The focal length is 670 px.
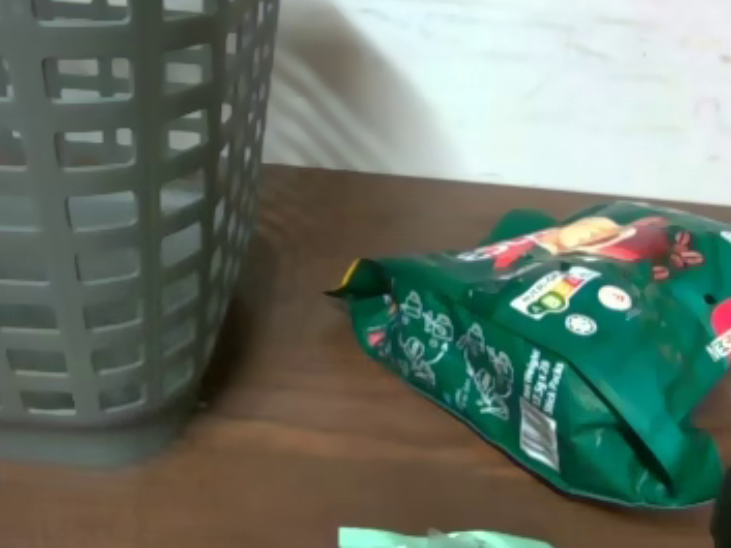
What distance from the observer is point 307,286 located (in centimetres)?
45.4

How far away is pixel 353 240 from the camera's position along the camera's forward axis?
1.680 feet

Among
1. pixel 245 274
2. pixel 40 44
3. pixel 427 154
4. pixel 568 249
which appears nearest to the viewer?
pixel 40 44

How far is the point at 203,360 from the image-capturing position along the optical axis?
12.38 inches

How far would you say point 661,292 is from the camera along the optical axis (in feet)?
1.035

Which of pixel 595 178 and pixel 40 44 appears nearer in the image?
pixel 40 44

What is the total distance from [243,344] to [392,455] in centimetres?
11.7

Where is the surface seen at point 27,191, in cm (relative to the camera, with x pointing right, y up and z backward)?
(-10.5, 2.6, -20.6)

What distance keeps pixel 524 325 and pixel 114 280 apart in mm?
169

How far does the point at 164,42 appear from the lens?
7.67 inches

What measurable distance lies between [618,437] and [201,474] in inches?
7.23

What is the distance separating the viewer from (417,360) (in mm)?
357

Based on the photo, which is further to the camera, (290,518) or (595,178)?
(595,178)

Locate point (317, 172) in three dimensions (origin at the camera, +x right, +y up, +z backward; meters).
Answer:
(-0.044, 0.093, -0.613)

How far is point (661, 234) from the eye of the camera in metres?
0.352

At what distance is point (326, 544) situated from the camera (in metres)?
0.285

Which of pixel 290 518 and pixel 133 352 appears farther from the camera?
pixel 290 518

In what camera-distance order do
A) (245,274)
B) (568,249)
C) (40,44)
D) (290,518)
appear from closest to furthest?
(40,44)
(290,518)
(568,249)
(245,274)

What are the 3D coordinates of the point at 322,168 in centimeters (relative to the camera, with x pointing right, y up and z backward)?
(-4.0, 9.8, -62.1)

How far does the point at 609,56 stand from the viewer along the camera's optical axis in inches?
21.90

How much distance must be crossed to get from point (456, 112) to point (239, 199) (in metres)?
0.312

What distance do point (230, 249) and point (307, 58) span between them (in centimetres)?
29.4

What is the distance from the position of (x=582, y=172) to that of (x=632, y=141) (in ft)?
0.161
